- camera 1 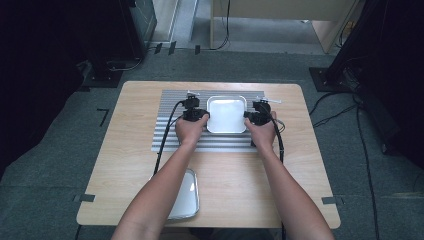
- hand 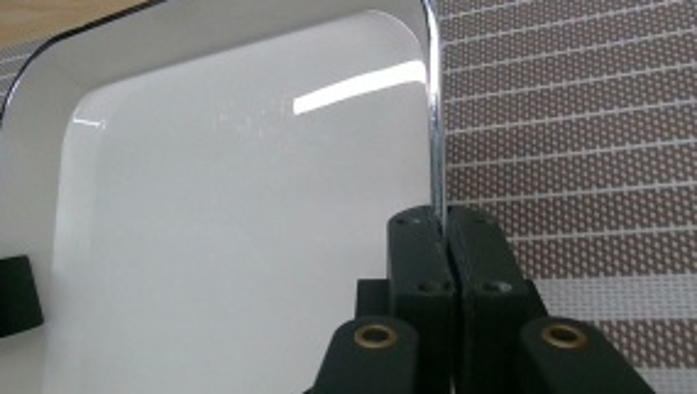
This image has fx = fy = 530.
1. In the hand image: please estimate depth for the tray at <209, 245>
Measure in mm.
155mm
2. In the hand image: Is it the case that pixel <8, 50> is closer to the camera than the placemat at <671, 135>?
no
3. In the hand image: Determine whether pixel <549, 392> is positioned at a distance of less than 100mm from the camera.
yes
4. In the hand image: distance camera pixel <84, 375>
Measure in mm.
166mm
